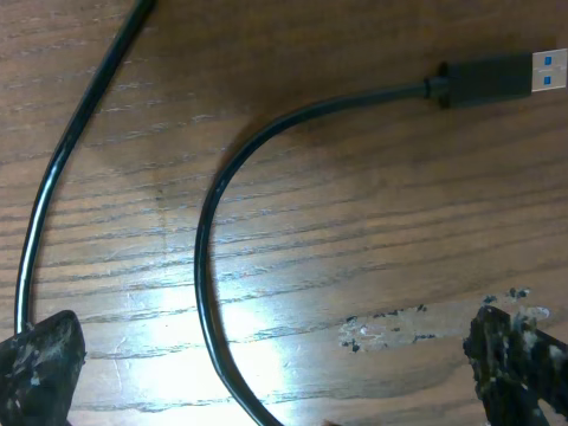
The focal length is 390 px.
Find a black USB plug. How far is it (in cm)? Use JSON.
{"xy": [499, 78], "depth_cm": 12.3}
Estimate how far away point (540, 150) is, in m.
0.134
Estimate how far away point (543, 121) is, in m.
0.131
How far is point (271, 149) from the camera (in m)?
0.134
